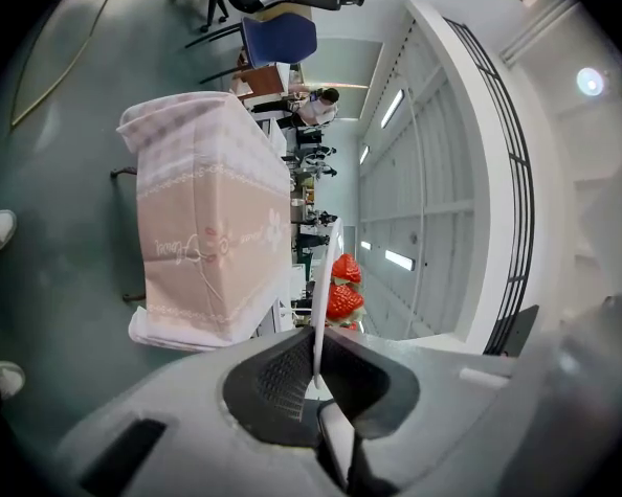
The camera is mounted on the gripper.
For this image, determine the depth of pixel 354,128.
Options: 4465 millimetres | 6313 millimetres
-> 4465 millimetres
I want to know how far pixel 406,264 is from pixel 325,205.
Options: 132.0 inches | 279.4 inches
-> 132.0 inches
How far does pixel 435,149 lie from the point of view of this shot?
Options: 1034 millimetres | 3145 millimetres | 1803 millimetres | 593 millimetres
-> 1803 millimetres
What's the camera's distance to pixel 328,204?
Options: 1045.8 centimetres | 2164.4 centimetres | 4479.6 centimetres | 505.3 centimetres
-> 505.3 centimetres
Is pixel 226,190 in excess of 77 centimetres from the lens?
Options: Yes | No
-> No
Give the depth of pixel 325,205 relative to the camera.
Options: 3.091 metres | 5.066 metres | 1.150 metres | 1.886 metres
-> 5.066 metres
